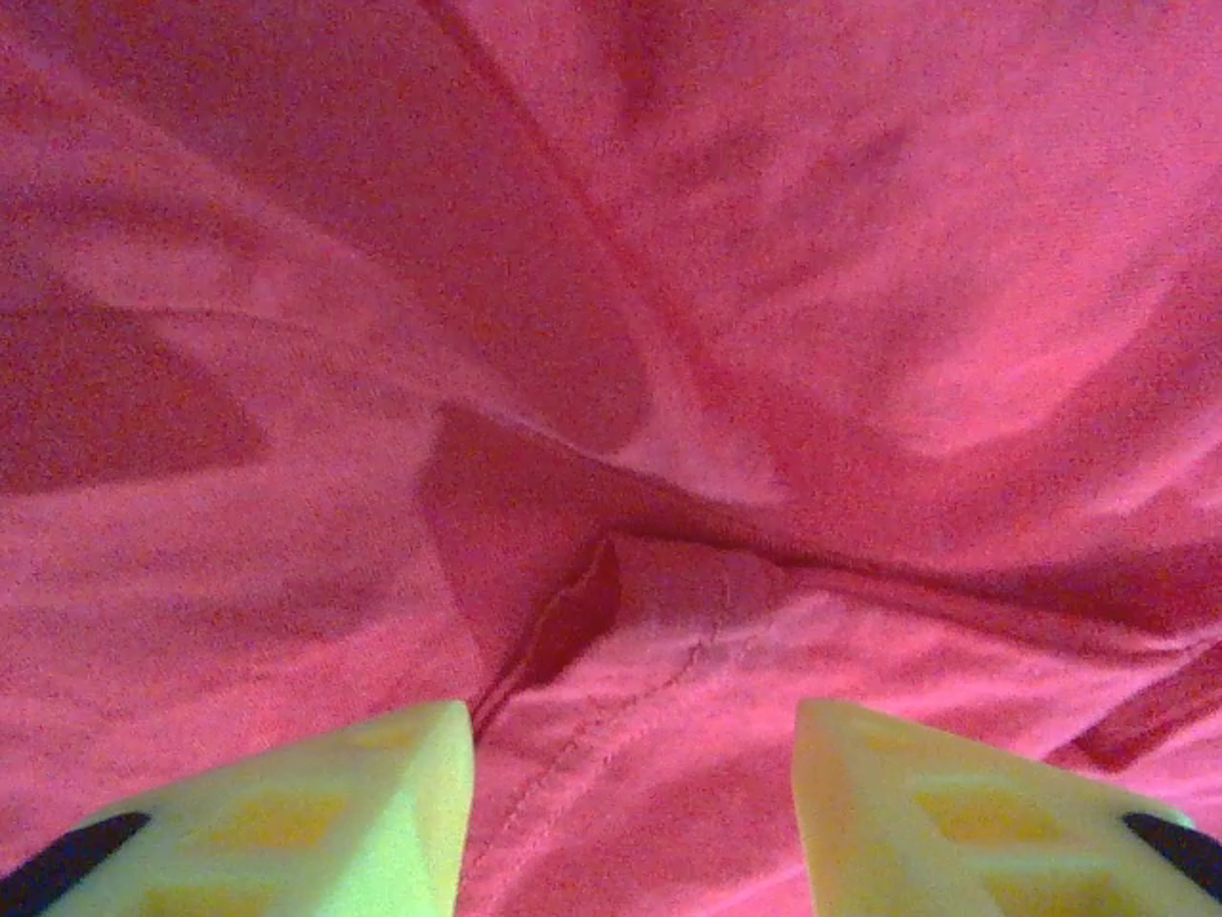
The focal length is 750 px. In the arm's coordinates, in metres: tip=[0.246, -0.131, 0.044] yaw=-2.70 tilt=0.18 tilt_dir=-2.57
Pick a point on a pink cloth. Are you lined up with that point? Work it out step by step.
Pink cloth: at (405, 300)
Going straight down, the gripper lands at: (611, 662)
Error right in the image ≈ -0.023 m
Error up in the image ≈ 0.053 m
Image right, in the arm's axes = (cos(yaw), sin(yaw)) = (cos(-2.70), sin(-2.70)) = (-0.904, -0.427)
Image up, in the arm's axes = (-sin(yaw), cos(yaw)) = (0.427, -0.904)
Move = error right * image right + error up * image up = -0.023 * (-0.904, -0.427) + 0.053 * (0.427, -0.904) = (0.043, -0.038) m
Target = tip + move = (0.246, -0.131) + (0.043, -0.038) = (0.289, -0.169) m
Length of the move = sqrt(0.043^2 + (-0.038)^2) = 0.057 m
Lined up (within 0.02 m)? 0.057 >= 0.02, so no
